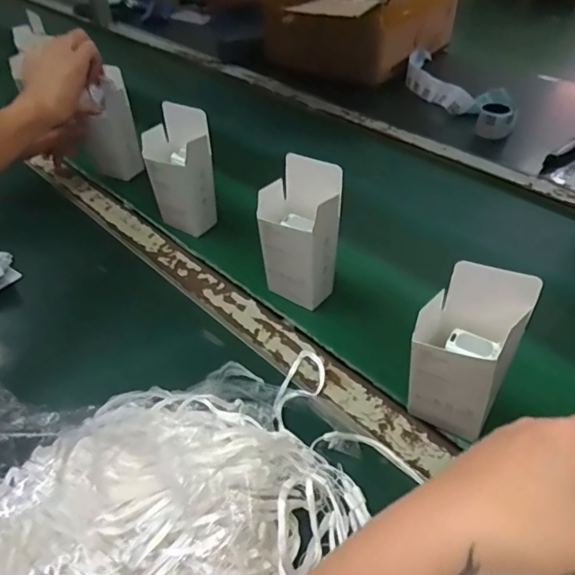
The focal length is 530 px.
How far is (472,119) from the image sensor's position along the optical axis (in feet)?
2.922

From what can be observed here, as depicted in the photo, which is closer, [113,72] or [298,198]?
[298,198]

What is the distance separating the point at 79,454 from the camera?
420mm

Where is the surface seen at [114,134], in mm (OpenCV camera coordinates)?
(-237, -209, 723)

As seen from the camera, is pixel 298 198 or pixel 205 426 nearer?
pixel 205 426

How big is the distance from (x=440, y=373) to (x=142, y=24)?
1.230 metres

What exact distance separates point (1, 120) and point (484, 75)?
1.697 metres

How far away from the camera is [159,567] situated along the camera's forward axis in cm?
30.7

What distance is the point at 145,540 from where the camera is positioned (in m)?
0.311

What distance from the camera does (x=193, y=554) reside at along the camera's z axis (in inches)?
12.42

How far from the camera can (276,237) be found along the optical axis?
1.744ft

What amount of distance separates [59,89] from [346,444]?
0.490 meters

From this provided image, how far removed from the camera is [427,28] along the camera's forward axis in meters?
1.072

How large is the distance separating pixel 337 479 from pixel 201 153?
39.9 cm

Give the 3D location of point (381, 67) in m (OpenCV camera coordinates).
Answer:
(0.180, -0.421, 1.014)

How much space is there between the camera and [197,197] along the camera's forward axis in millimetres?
647

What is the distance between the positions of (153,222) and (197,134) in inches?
6.51

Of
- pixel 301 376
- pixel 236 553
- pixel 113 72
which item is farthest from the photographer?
pixel 113 72

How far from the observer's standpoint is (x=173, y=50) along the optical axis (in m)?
1.217

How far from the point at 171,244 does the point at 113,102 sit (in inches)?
9.13

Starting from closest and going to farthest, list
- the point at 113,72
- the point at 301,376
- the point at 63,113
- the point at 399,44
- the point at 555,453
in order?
the point at 555,453, the point at 301,376, the point at 63,113, the point at 113,72, the point at 399,44

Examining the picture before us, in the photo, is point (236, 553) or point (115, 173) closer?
point (236, 553)

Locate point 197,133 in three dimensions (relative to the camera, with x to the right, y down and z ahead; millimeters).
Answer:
(-105, -178, 611)
